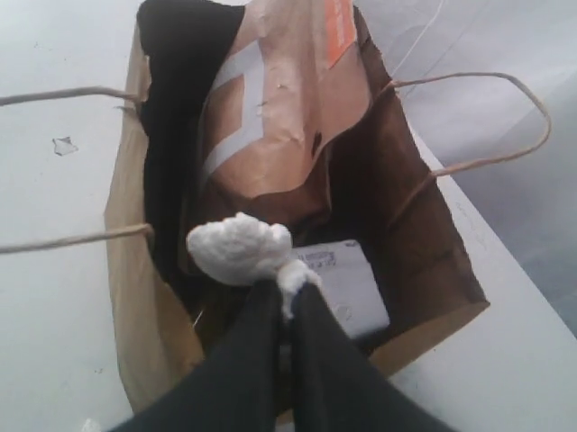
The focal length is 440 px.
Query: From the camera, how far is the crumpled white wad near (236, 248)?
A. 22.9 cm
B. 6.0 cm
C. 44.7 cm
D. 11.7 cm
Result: D.
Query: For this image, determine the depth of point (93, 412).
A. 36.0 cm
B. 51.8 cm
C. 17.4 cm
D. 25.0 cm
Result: A.
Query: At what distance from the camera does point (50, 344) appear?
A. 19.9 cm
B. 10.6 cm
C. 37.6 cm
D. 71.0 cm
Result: C.
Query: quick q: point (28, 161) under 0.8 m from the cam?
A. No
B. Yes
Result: B.
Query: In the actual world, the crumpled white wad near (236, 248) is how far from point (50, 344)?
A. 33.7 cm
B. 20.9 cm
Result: A.
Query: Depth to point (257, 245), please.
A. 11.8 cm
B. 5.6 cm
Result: A.
